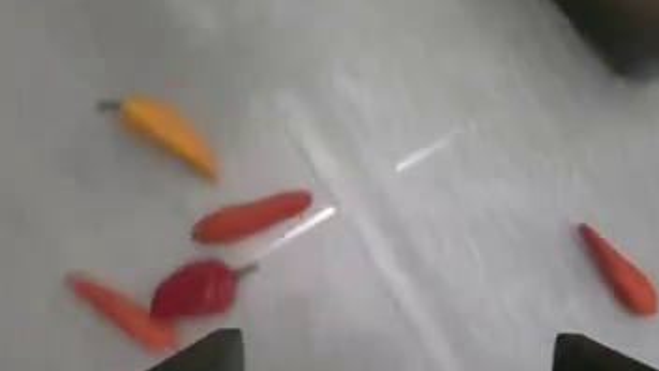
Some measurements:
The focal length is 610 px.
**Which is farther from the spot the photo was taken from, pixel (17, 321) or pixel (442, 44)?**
pixel (442, 44)

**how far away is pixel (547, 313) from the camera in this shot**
29.8 cm

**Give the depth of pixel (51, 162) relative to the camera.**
29.4 cm

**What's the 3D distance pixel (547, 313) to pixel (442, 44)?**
14.8 cm

